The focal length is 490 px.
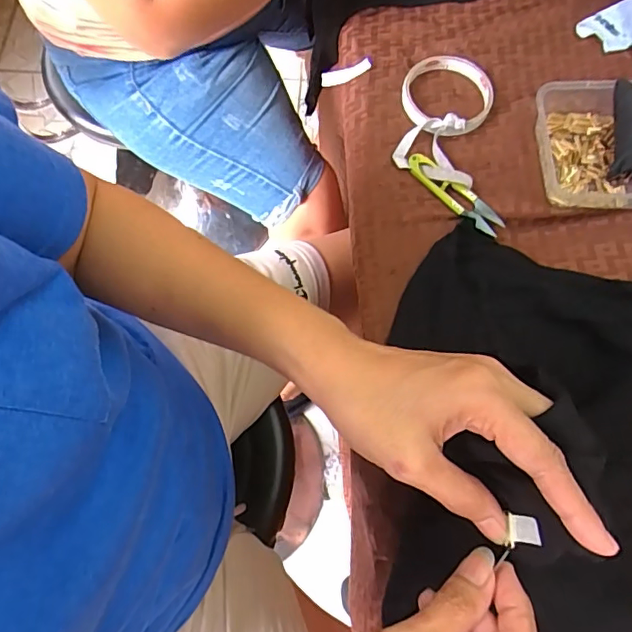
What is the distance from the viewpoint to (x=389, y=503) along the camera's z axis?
0.390 metres

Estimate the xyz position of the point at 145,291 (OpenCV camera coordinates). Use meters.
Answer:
(-0.108, -0.015, 0.313)

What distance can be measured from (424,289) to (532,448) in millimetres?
209

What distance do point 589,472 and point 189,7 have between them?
453 mm

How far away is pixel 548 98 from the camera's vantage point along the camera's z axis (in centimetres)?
46.7

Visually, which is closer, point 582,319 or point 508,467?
point 508,467

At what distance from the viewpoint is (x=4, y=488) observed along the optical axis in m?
0.215

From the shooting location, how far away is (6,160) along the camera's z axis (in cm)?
25.5

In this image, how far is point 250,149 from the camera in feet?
2.136

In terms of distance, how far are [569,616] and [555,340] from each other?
0.200 metres

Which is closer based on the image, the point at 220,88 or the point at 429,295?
the point at 429,295

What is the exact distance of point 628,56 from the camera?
0.494 metres

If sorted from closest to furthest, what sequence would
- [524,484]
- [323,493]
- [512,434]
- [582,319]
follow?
[512,434], [524,484], [582,319], [323,493]

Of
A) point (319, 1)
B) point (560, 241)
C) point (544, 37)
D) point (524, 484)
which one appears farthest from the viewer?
point (319, 1)

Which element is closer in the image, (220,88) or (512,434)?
(512,434)

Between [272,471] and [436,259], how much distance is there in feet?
1.055

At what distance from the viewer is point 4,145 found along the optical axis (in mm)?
256

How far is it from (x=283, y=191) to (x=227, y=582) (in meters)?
0.472

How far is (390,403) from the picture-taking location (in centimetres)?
23.3

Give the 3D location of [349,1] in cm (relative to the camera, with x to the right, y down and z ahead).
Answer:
(4.1, -37.9, 59.2)

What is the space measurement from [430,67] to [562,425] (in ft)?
1.292

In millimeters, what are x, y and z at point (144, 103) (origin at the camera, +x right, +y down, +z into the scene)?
(-219, -271, 627)

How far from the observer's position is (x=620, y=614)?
1.130 ft
